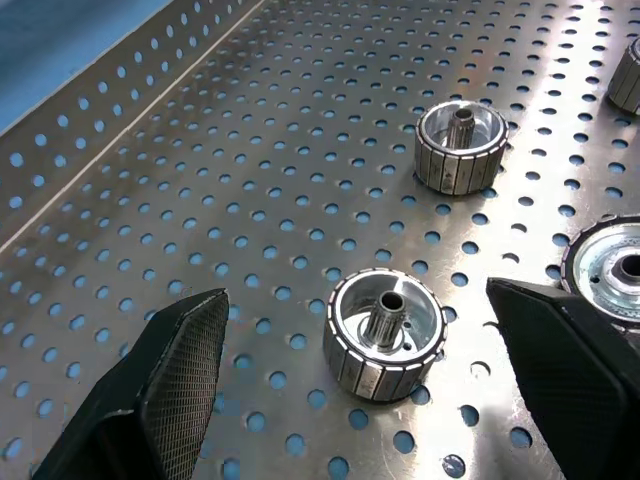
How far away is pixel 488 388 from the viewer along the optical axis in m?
0.13

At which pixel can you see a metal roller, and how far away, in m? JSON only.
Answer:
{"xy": [386, 334], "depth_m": 0.116}

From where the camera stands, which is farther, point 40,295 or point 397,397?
point 40,295

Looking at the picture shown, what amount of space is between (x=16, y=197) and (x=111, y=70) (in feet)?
0.28

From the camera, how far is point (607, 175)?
6.68 inches

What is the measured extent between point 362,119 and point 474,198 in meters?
0.08

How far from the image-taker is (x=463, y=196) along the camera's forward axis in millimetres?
175

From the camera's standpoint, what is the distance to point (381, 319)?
0.11m

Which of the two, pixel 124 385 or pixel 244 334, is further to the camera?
pixel 244 334

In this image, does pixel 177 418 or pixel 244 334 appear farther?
pixel 244 334

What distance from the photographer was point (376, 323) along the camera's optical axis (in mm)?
116

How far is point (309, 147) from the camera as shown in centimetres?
20.8

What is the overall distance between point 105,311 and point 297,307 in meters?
0.09

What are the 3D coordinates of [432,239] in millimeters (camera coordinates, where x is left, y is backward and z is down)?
(-47, -167, -2)

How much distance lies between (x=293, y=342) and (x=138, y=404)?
91mm

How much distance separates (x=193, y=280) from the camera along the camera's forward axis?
0.559ft

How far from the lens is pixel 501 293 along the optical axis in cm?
10.0

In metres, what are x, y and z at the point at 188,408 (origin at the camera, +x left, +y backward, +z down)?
(0.025, -0.075, 0.031)
